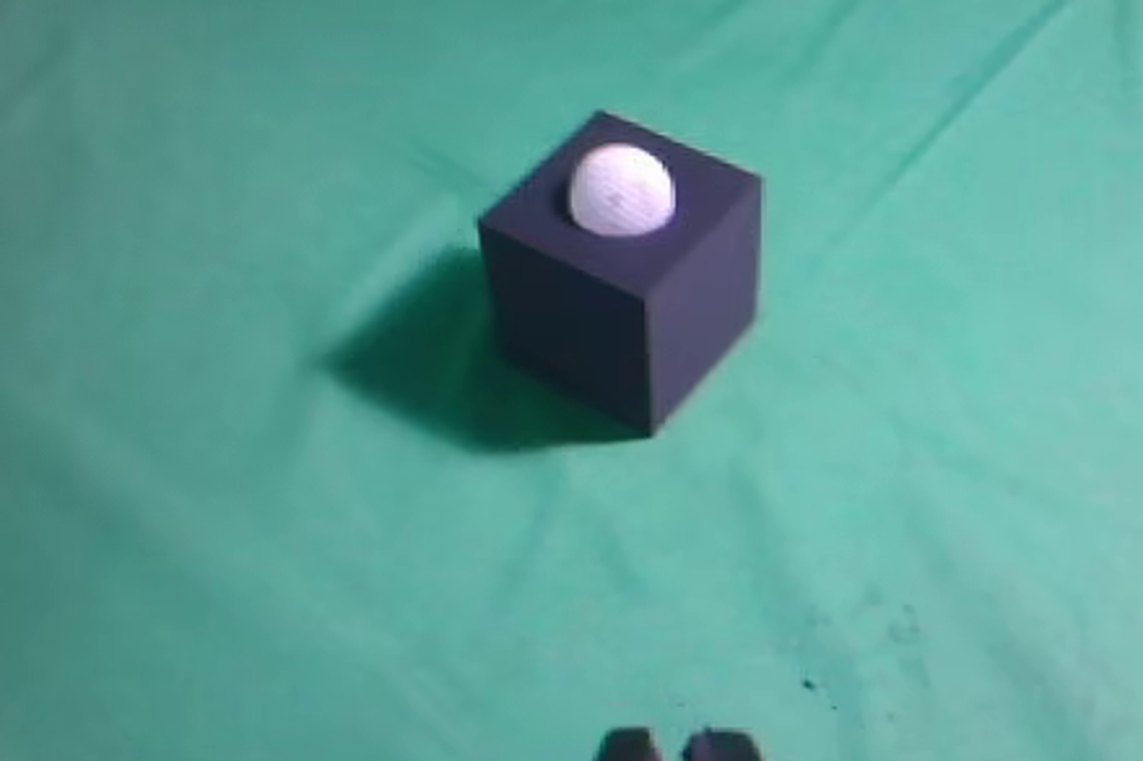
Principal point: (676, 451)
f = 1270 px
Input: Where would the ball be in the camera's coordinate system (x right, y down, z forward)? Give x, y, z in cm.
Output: (-2.0, -9.9, 47.7)
